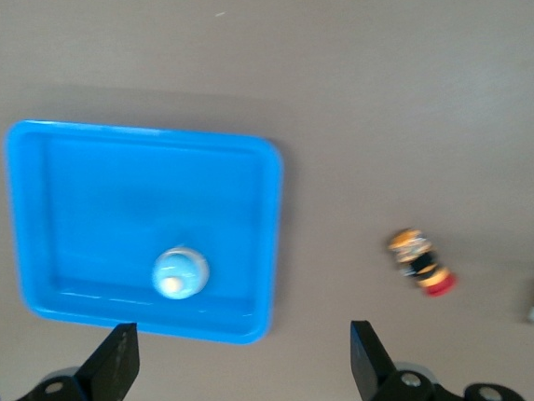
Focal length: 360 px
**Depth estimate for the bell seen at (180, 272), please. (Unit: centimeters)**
43.5 cm

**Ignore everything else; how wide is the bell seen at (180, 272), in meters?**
0.070 m

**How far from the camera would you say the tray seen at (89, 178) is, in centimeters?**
45.6 cm

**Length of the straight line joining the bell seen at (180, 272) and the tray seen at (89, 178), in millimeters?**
168 mm

